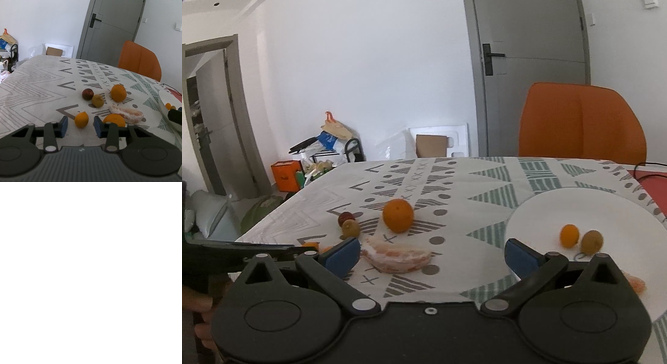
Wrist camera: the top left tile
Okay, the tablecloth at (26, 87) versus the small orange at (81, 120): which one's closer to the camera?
the small orange
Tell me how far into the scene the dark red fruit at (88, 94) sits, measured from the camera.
~22.1 cm
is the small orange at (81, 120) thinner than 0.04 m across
yes
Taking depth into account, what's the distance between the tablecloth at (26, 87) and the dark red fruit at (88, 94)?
~14.1 cm
